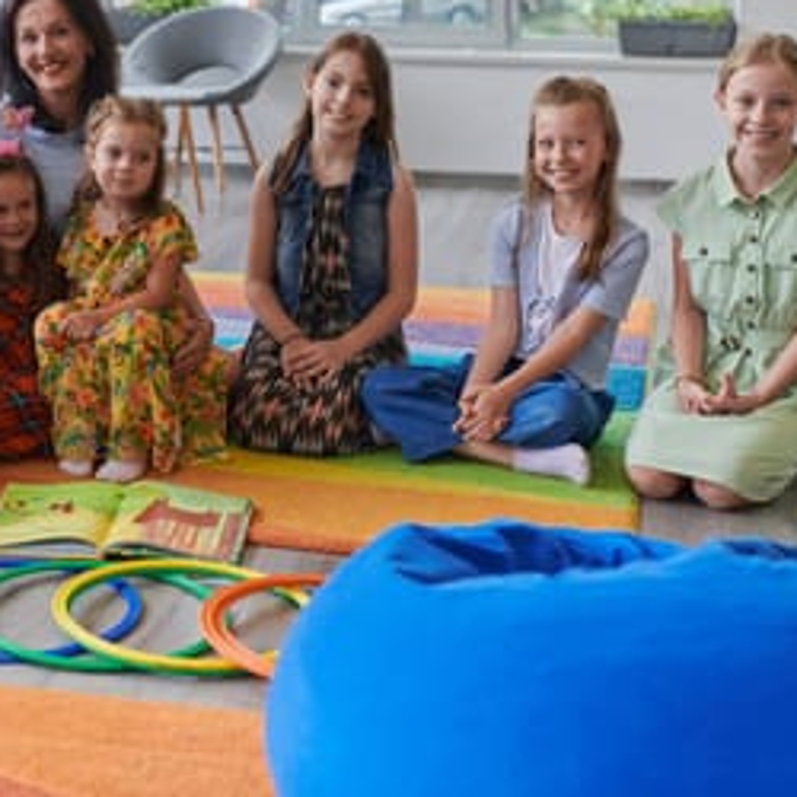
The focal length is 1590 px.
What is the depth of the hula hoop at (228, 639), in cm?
234.8
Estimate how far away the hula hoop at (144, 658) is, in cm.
236.7
